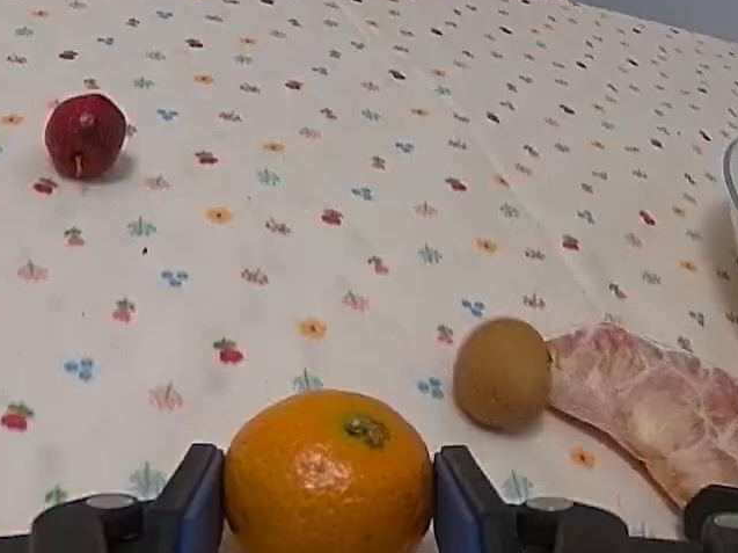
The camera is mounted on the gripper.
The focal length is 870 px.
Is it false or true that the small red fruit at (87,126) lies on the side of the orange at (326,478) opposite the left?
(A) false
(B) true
A
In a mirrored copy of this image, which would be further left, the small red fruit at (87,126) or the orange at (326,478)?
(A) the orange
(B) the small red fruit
A
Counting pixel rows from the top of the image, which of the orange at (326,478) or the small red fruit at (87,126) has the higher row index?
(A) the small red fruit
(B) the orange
B
